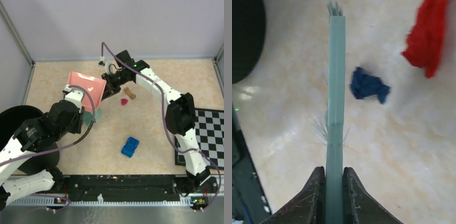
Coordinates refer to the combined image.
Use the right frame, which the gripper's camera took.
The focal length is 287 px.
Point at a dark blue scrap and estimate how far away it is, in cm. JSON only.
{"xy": [370, 85], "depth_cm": 31.6}
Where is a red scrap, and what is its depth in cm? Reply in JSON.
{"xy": [430, 19], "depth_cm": 26.1}
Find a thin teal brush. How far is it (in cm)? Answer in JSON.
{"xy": [335, 92], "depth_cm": 15.7}
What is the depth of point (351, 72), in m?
0.34
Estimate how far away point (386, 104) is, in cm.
31.8
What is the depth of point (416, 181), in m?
0.30
